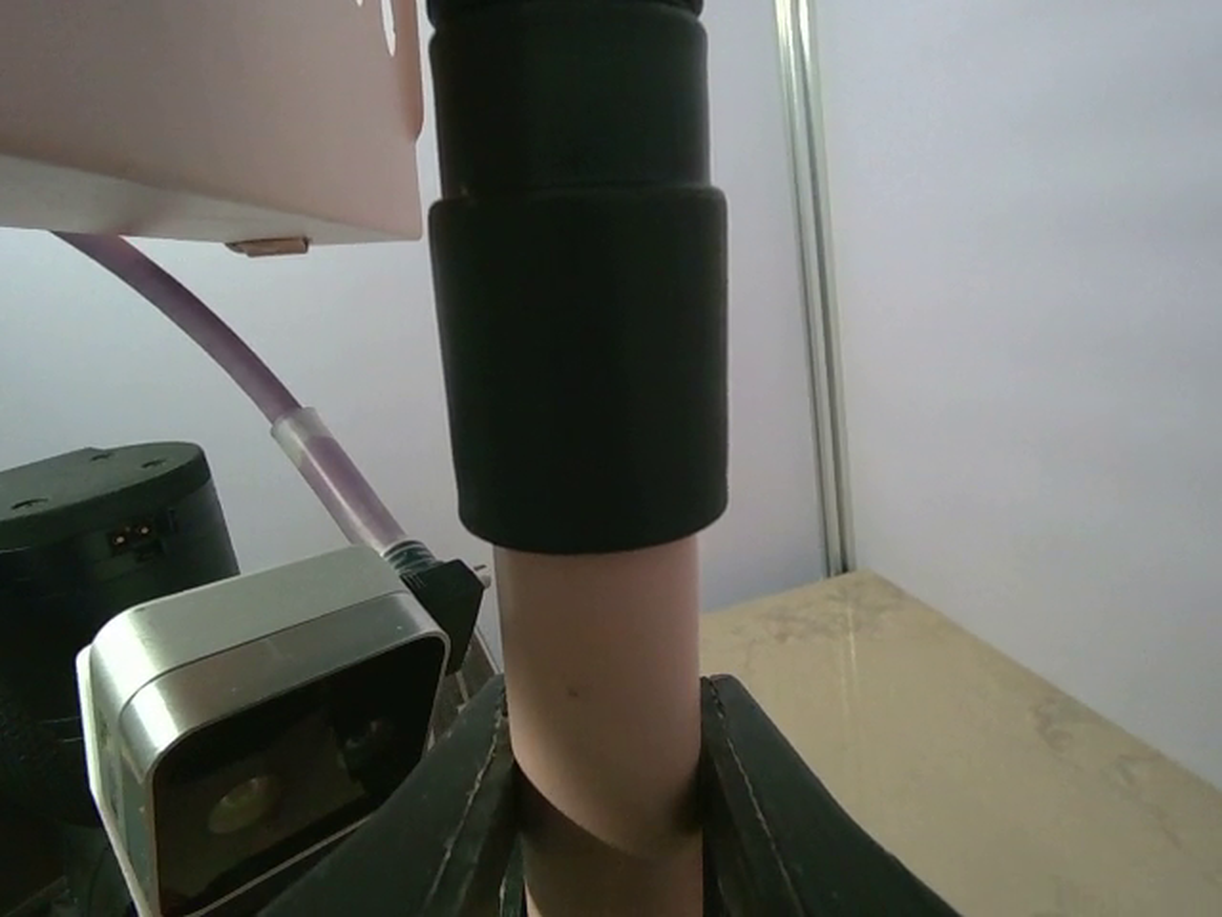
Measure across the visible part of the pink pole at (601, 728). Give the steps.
Physical span ≈ 2.0 cm
Endpoints: (510, 731), (699, 726)
Span in pixels = √((699 − 510)² + (731 − 726)²) = 189 px
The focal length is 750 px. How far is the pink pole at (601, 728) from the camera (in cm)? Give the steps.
Depth = focal length × physical span / span in pixels = 750 × 2.0 / 189 = 7.9 cm
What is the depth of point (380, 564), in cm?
12.2
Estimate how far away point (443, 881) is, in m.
0.05
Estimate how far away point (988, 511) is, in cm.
66.6
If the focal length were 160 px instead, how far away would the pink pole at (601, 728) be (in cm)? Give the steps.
Depth = focal length × physical span / span in pixels = 160 × 2.0 / 189 = 1.7 cm
